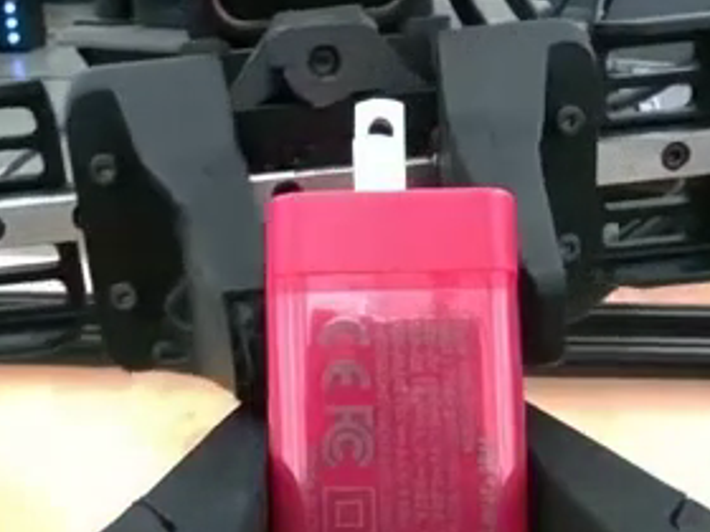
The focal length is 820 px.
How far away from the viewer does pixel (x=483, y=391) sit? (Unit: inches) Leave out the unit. 3.4
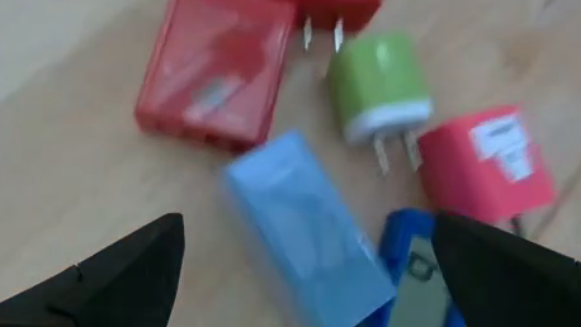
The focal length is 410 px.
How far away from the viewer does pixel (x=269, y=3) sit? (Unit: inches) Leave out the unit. 5.8
